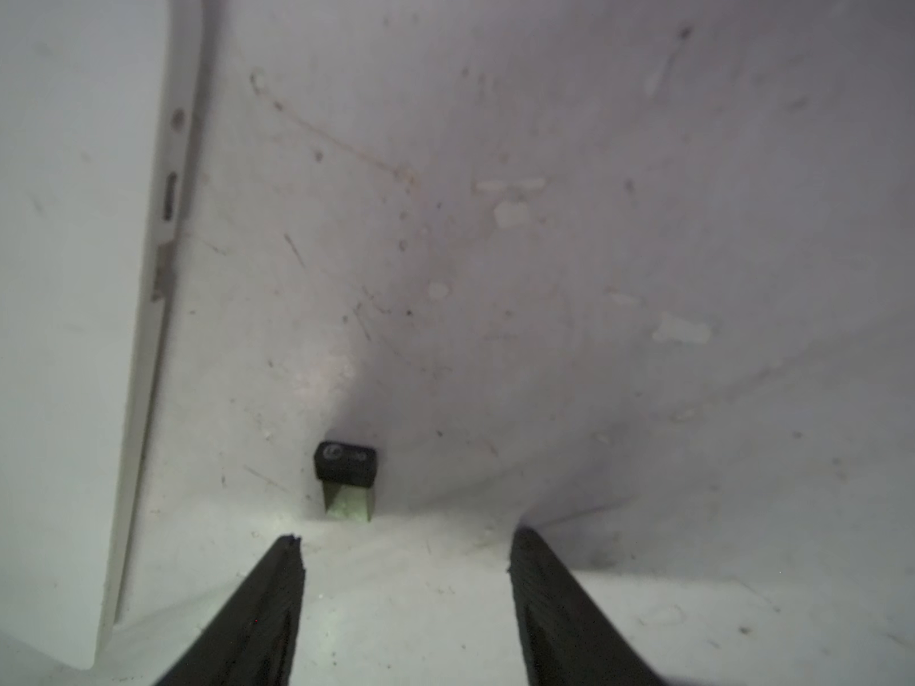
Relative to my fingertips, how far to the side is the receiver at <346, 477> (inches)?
left 0.6 inches

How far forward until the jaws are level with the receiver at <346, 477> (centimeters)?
about 0.5 centimeters

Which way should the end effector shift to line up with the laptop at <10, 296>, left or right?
left

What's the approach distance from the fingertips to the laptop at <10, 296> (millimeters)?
about 9 millimeters

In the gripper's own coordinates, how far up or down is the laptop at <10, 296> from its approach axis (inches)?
up 2.4 inches

